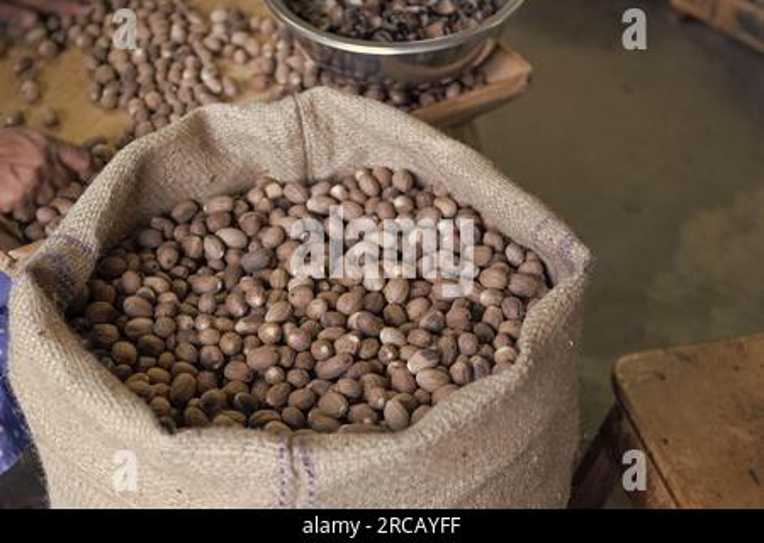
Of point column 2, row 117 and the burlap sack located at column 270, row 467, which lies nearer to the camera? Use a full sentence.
Measured from the camera, the closer of point column 2, row 117 and the burlap sack located at column 270, row 467 is the burlap sack located at column 270, row 467.

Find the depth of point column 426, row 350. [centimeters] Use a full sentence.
The photo places point column 426, row 350 at a depth of 124 cm.

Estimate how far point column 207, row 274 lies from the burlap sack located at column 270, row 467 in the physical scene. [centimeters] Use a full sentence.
The real-world distance between the burlap sack located at column 270, row 467 and point column 207, row 274 is approximately 31 cm.

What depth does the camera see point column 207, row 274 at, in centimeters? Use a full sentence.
By my estimate, point column 207, row 274 is 135 cm from the camera.

